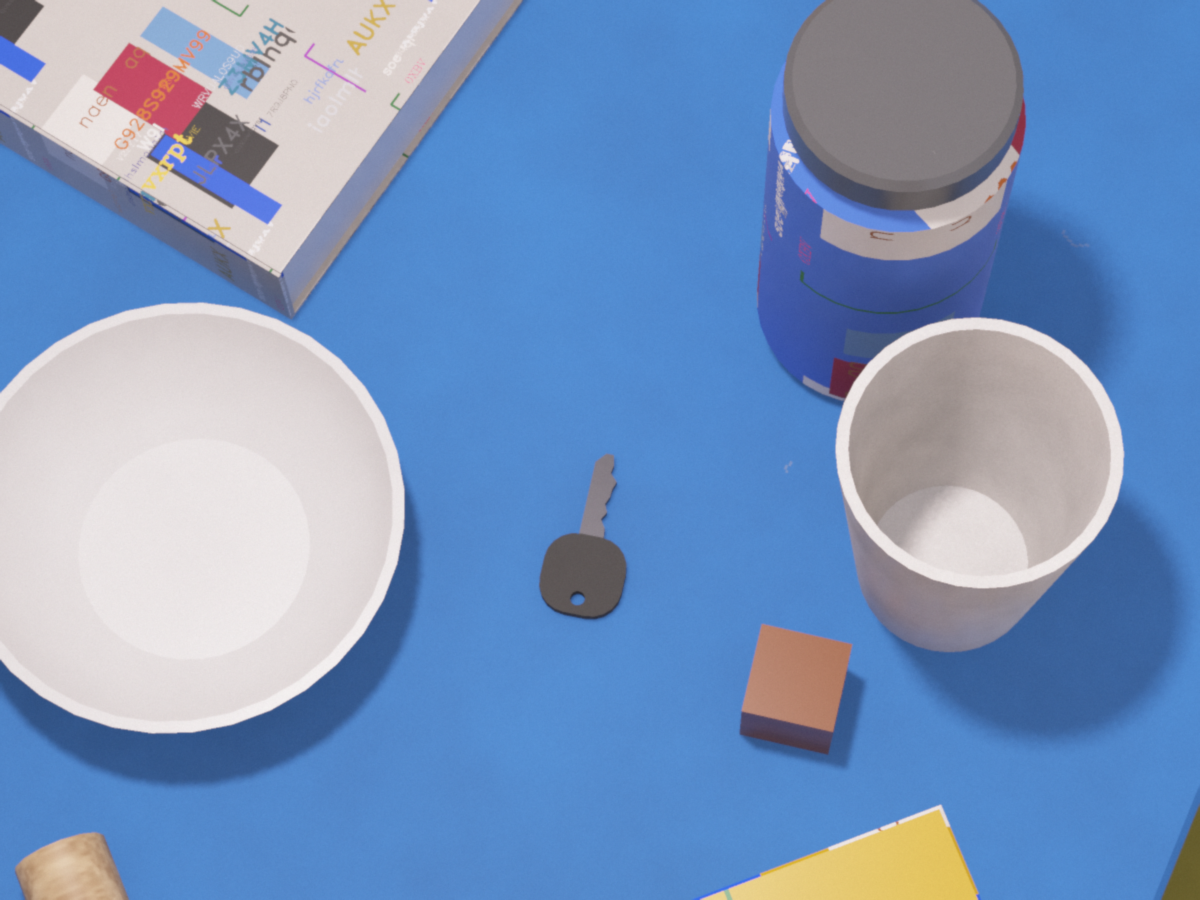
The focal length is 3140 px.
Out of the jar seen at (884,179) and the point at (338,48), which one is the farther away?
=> the point at (338,48)
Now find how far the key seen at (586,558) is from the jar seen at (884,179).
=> 0.17 metres
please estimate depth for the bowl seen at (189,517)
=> 0.87 metres
